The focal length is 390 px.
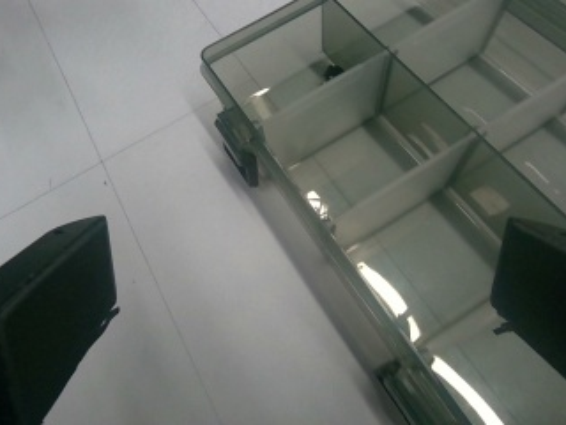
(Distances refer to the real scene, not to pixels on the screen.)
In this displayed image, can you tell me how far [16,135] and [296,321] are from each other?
188 mm

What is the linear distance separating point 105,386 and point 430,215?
15.4 centimetres

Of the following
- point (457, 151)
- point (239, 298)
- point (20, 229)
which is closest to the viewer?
point (457, 151)

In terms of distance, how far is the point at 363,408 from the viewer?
0.143 meters

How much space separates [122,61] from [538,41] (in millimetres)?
226

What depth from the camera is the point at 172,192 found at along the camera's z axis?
187mm

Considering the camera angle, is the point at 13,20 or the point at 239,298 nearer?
the point at 239,298

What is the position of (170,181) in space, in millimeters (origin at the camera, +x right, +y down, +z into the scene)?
(-56, -15, 189)

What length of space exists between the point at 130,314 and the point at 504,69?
8.38 inches

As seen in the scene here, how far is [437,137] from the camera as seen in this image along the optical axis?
16.1cm

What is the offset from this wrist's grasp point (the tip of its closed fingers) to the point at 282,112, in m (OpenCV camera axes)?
(-0.004, -0.045, 0.035)

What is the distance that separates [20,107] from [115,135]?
0.070m

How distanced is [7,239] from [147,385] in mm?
105

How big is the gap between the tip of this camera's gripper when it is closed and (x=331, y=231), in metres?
0.021

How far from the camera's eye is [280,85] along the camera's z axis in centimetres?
20.3

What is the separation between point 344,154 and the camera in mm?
185

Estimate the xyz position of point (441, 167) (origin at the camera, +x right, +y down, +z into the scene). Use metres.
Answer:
(0.057, -0.016, 0.142)

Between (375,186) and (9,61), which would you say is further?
(9,61)

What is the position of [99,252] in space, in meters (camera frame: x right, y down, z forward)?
(-0.040, 0.009, 0.082)

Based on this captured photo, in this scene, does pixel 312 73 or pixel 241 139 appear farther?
pixel 312 73

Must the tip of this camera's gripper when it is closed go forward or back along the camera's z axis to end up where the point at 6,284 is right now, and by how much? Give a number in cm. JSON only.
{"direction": "back", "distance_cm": 5.3}

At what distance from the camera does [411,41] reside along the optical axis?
0.514ft

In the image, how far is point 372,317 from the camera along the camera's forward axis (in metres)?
0.123

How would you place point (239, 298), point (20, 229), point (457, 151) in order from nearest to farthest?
point (457, 151) → point (239, 298) → point (20, 229)

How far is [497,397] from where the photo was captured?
140 mm

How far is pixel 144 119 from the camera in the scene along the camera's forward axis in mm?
206

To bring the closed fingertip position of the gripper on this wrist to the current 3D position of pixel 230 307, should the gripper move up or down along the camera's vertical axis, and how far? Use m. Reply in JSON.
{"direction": "down", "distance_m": 0.034}
